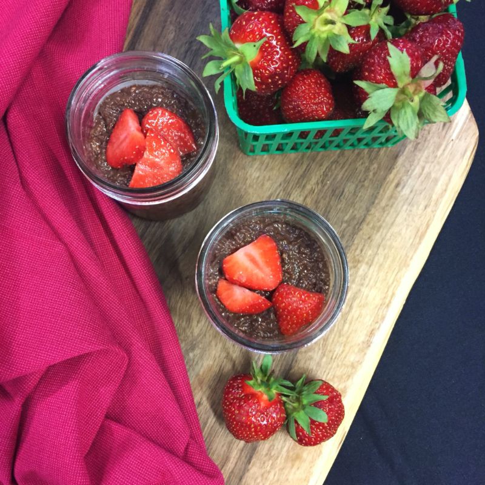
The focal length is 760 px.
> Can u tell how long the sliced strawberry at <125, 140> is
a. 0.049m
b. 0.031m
b.
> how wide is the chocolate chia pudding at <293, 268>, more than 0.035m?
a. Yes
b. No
a.
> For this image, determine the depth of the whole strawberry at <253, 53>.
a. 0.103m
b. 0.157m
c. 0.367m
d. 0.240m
c.
